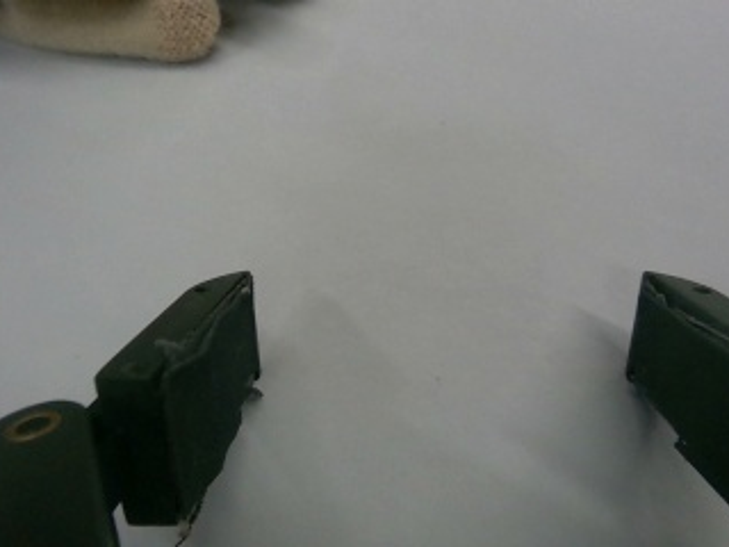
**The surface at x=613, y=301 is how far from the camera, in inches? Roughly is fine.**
about 4 in

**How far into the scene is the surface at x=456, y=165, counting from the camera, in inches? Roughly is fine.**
about 5 in

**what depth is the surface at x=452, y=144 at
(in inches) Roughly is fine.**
about 5 in

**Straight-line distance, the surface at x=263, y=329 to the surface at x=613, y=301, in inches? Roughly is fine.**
about 3 in

